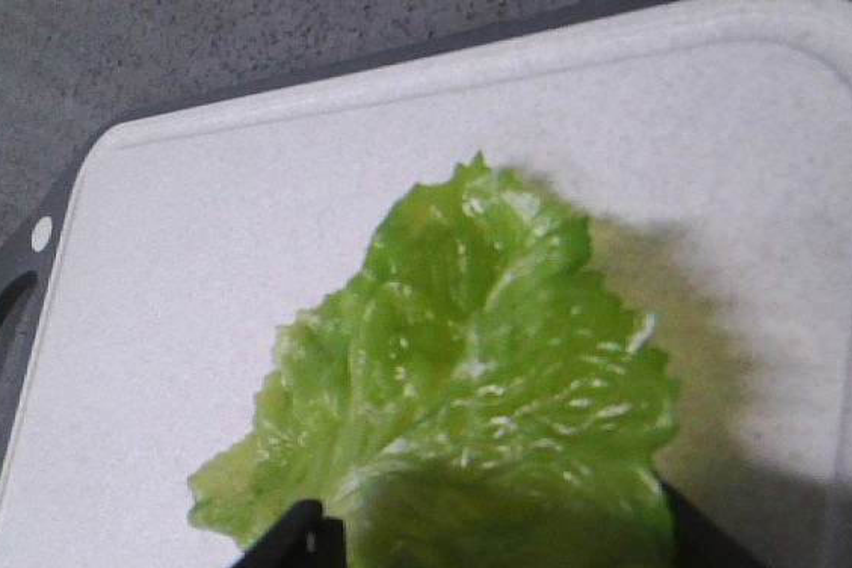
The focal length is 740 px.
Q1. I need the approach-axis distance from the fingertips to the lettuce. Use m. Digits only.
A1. 0.018

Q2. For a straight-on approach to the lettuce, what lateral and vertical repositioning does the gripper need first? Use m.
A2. 0.003 to the left, 0.016 up

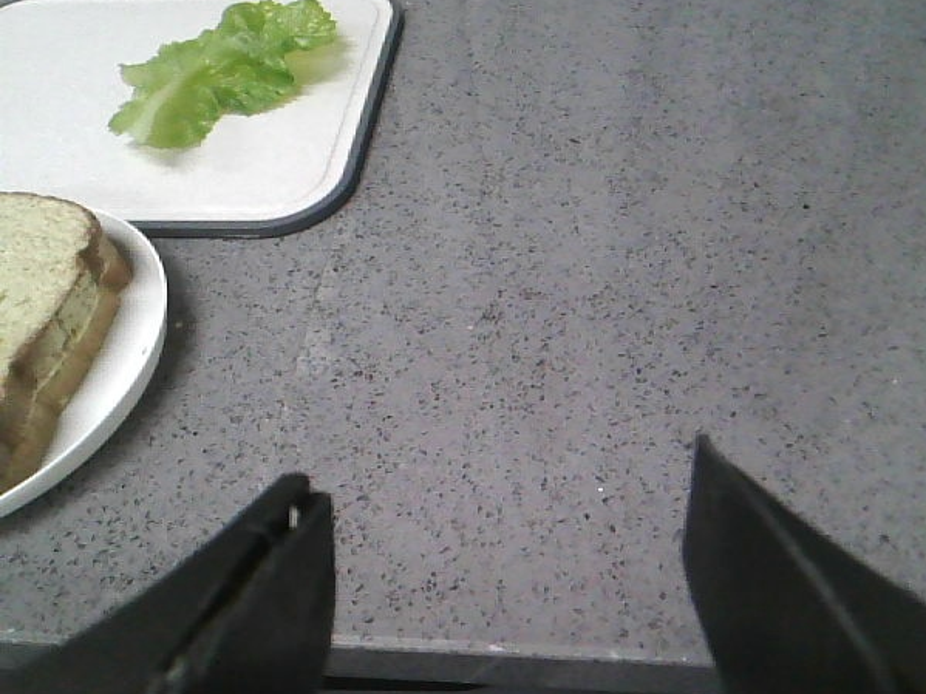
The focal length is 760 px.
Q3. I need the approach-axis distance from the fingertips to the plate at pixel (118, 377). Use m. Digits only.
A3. 0.202

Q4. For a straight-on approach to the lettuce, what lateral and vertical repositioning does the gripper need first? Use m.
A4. 0.162 to the left, 0.047 up

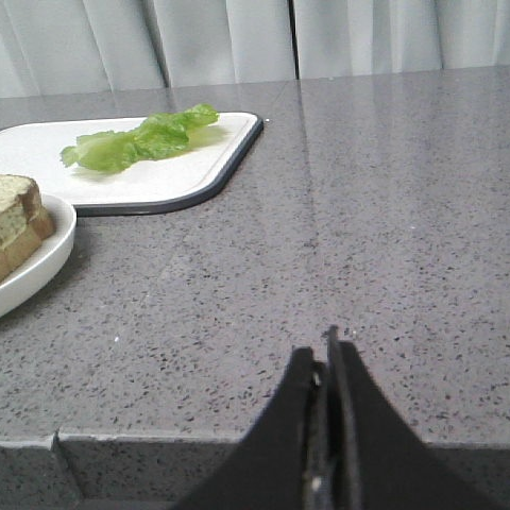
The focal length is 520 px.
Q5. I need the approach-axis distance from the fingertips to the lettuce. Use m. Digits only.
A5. 0.377

